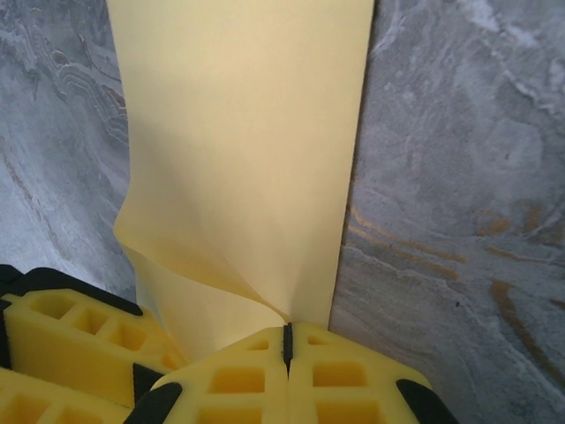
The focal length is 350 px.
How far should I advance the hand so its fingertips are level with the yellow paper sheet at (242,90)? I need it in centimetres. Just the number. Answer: 2.6
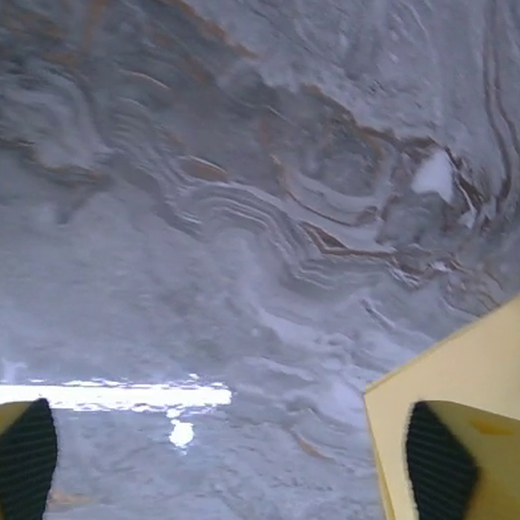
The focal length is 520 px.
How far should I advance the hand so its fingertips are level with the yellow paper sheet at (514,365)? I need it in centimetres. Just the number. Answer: 12.6
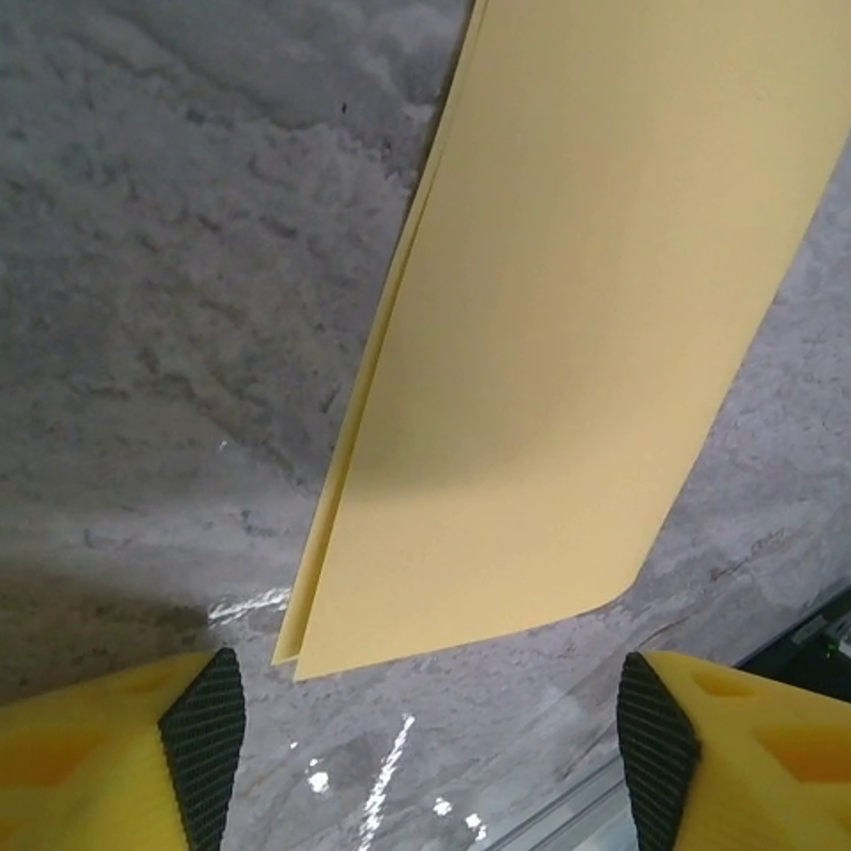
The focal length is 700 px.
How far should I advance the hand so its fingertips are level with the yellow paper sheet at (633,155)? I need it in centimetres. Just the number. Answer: 3.7
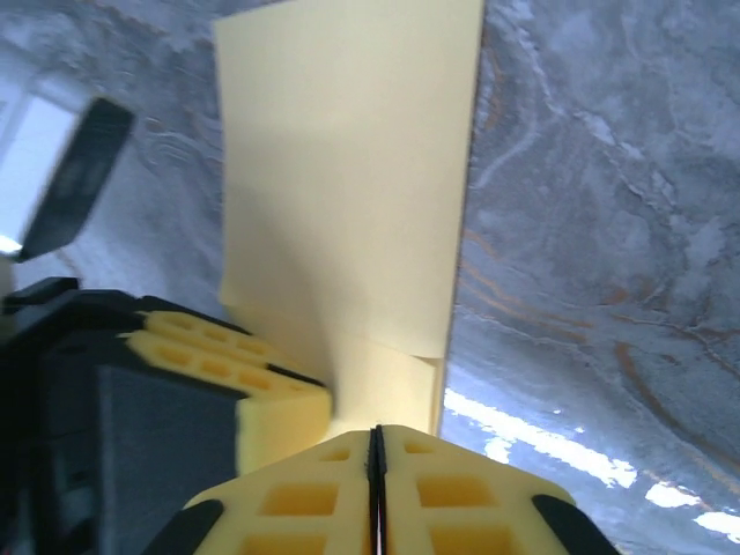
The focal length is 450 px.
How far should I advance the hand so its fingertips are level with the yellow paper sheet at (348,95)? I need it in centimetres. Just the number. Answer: 7.4
